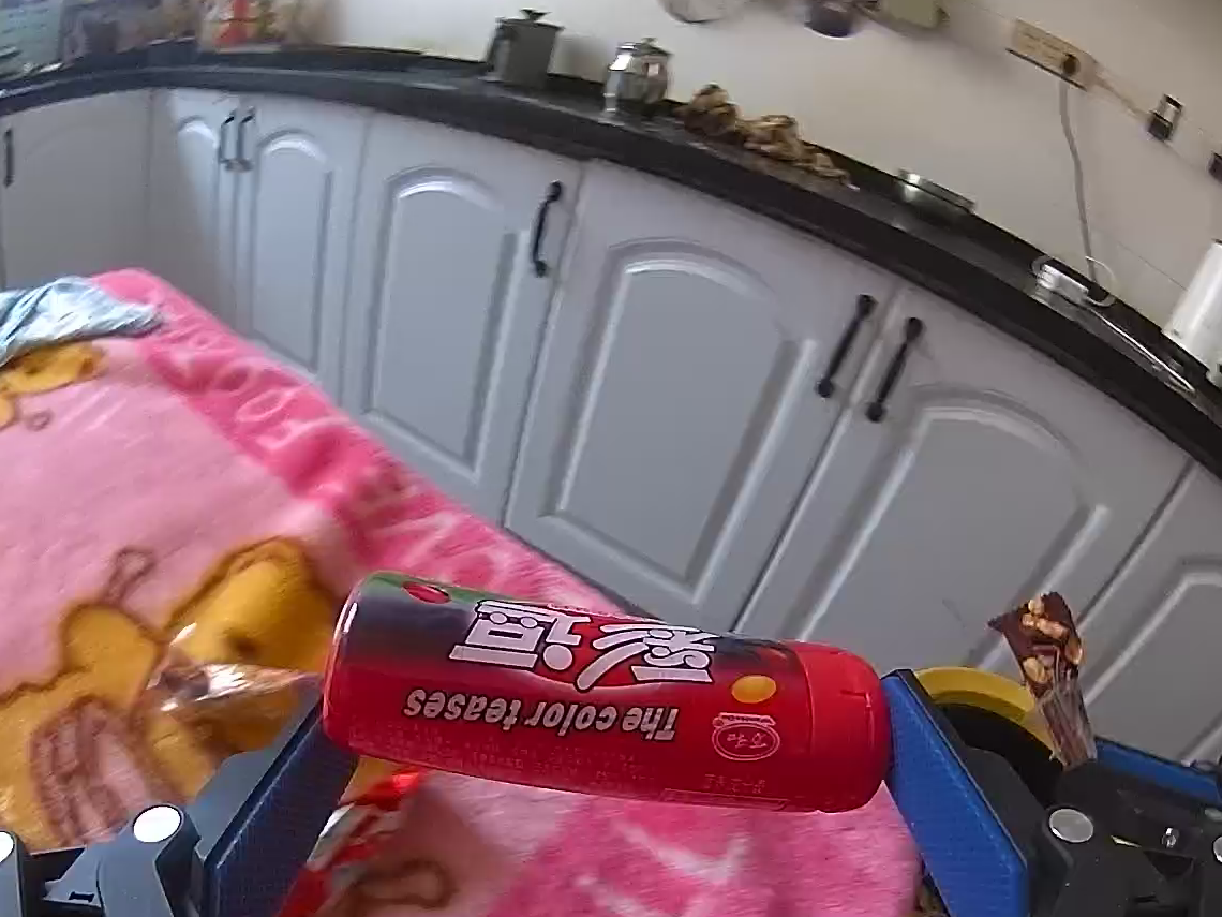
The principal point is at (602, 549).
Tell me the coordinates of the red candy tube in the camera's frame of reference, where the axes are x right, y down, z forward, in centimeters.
[-0.1, 2.9, 9.6]

